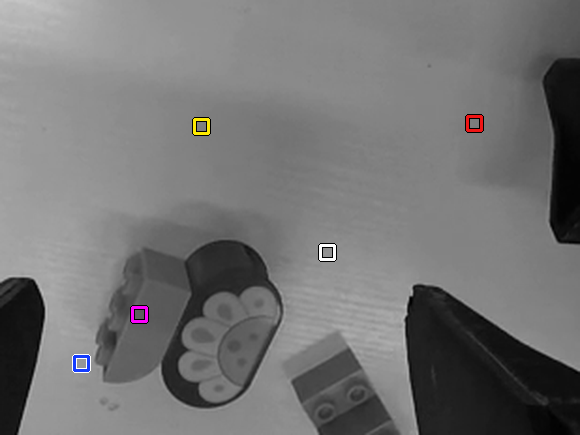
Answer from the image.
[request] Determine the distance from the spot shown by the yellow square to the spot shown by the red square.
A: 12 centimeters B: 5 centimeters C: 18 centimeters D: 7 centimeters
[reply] A
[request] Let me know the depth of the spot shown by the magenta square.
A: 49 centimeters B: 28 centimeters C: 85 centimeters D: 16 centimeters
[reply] B
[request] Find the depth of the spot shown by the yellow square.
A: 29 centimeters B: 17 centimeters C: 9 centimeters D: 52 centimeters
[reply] A
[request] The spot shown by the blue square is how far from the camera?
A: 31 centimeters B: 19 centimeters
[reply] A
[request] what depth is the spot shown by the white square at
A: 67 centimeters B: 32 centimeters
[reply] B
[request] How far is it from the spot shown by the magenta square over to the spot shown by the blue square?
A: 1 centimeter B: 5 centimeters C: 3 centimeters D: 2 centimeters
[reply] B
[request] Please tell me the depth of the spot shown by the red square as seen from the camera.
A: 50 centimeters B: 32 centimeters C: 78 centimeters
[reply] B
